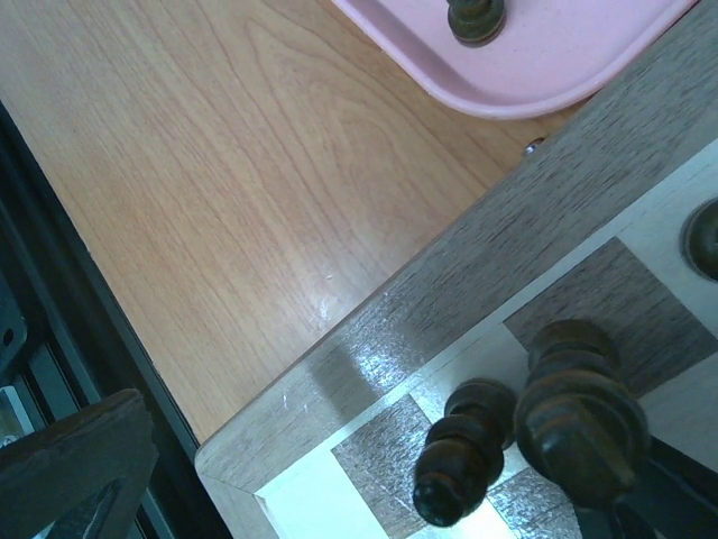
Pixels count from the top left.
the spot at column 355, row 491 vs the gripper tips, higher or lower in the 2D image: lower
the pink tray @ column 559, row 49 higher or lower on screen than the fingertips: higher
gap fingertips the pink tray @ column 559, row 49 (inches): 4.2
